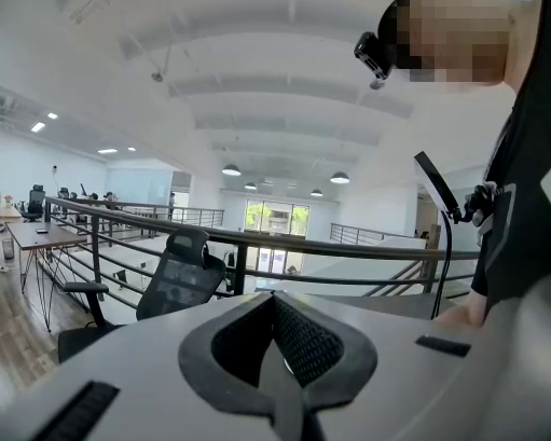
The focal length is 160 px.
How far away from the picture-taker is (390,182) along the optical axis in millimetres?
3741

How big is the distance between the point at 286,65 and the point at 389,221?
4588 mm

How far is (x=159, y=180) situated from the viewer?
4882mm

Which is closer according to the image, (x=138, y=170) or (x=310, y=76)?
(x=310, y=76)

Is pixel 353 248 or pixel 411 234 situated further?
pixel 411 234

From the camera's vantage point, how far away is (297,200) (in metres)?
7.115

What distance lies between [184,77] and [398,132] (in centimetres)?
528.6

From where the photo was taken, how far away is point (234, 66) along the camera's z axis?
2365mm

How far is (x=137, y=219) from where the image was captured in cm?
95.0

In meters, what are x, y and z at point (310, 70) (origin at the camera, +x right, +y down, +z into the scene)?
(0.658, -2.810, 2.345)

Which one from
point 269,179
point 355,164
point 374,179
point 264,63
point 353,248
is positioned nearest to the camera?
point 353,248

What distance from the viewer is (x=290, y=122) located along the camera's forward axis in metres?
4.242

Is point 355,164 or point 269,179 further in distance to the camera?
point 269,179

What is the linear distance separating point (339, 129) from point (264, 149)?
2.829 meters

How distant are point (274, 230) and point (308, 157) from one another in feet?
11.304

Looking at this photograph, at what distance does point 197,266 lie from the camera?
0.757 metres

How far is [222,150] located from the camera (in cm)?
603.9

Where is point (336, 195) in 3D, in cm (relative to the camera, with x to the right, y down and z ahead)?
(281.8, -112.1, 715.9)

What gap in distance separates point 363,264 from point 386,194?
9.505ft

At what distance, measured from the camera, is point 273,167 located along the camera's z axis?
6.667 metres

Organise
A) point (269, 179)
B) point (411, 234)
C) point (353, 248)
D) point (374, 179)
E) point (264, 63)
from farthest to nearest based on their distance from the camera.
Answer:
point (269, 179) → point (374, 179) → point (411, 234) → point (264, 63) → point (353, 248)

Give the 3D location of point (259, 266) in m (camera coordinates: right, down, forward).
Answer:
(-0.953, 2.756, 9.490)

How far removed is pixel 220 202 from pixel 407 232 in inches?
275.15
